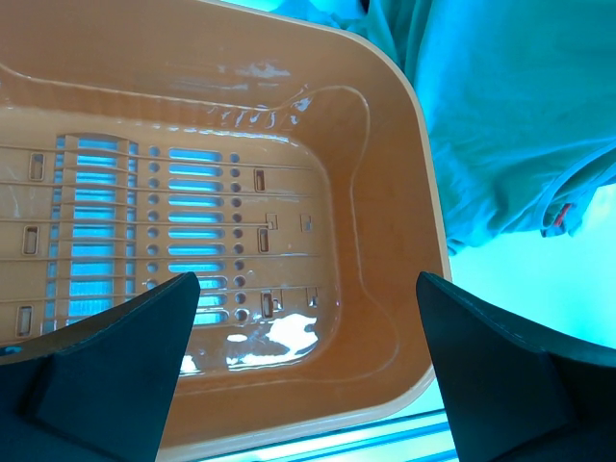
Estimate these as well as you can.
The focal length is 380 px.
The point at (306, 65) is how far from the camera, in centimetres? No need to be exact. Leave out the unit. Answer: 31
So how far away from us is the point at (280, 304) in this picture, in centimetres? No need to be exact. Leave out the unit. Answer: 37
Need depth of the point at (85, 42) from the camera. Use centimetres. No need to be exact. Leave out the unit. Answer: 26
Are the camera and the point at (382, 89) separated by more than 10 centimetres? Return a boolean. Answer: True
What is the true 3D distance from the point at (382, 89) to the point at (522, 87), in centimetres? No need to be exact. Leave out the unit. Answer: 17
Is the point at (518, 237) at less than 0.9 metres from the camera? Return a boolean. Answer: True
